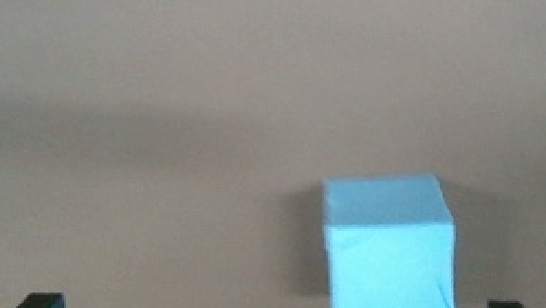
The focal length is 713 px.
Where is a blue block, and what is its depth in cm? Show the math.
Pixel: (389, 257)
Opposite edges: (326, 262), (454, 256)
Size in the image = sqrt((454 - 326)^2 + (262 - 256)^2) = 128 px
True size ≈ 5.5 cm
Distance from the camera = focal length * true size / size in the image = 713 * 5.5 / 128 = 30.6 cm
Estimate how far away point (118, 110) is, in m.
0.36
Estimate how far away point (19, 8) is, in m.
0.35
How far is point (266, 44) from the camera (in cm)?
35.1
